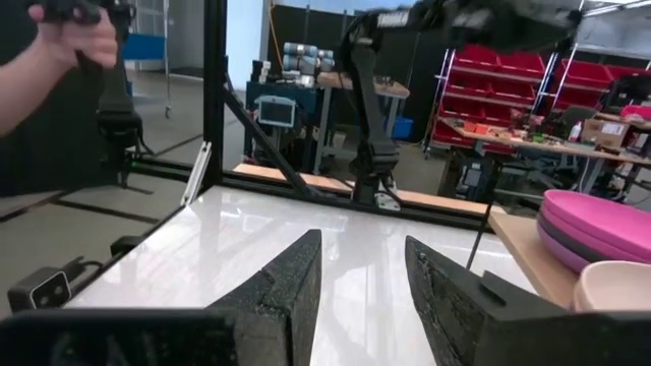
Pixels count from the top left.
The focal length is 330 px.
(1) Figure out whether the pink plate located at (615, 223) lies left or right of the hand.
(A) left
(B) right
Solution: (B)
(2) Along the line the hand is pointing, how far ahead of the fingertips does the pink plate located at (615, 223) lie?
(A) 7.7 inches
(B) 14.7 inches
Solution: (A)
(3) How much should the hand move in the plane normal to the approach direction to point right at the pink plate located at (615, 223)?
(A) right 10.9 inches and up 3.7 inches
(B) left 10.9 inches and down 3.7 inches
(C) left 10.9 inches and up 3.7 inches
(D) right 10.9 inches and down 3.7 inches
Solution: (D)
